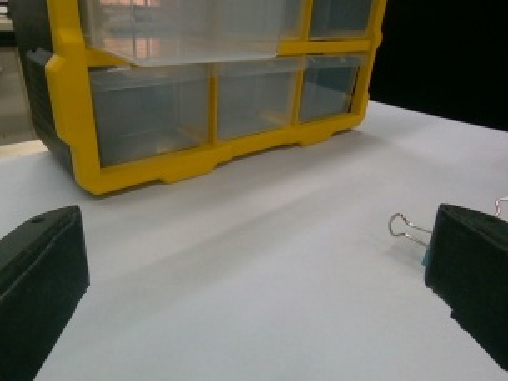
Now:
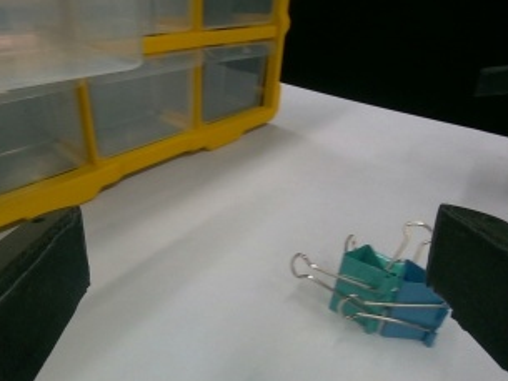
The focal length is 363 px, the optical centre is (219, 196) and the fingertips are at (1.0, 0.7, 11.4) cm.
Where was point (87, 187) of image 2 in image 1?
[206, 162]
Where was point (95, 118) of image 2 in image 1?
[217, 106]
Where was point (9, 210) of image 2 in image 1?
[150, 170]
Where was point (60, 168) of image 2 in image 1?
[186, 145]
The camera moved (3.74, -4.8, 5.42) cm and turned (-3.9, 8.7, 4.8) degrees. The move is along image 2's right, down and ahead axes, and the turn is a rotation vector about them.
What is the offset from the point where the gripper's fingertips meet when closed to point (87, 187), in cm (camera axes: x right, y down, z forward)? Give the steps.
Same point in image 1: (206, 162)
Lens distortion: small
Without the rotation = (206, 162) rotated by (3.9, -8.7, -4.8) degrees = (146, 140)
Disparity in x = 146 - 87 = 59 px
Pixels from centre = 146 - 219 = -73 px
Depth = (focal length * move right - pixels from centre * move ahead) / disparity = (363 * 3.74 - (-73) * 5.42) / 59 = (1357.62 - (-395.66)) / 59 = 1753.28 / 59 = 29.7 cm
Right of the camera = (x - centre x) * depth / focal length = (87 - 219) * 29.7 / 363 = -10.8 cm
Down from the camera = (y - centre y) * depth / focal length = (187 - 196) * 29.7 / 363 = -0.7 cm
Offset = (right, down, depth) - fingertips = (-10.8, -0.7, 29.7) - (1.0, 0.7, 11.4) = (-11.8, -1.4, 18.3) cm
Between the fingers? no
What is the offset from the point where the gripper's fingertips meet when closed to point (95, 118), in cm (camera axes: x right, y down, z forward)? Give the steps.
Same point in image 1: (217, 106)
Lens distortion: small
Without the rotation = (217, 106) rotated by (3.9, -8.7, -4.8) degrees = (152, 81)
Disparity in x = 152 - 95 = 57 px
Pixels from centre = 152 - 219 = -67 px
Depth = (focal length * move right - pixels from centre * move ahead) / disparity = (363 * 3.74 - (-67) * 5.42) / 57 = (1357.62 - (-363.14)) / 57 = 1720.76 / 57 = 30.2 cm
Right of the camera = (x - centre x) * depth / focal length = (95 - 219) * 30.2 / 363 = -10.3 cm
Down from the camera = (y - centre y) * depth / focal length = (118 - 196) * 30.2 / 363 = -6.5 cm
Offset = (right, down, depth) - fingertips = (-10.3, -6.5, 30.2) - (1.0, 0.7, 11.4) = (-11.3, -7.2, 18.8) cm
Between the fingers? no
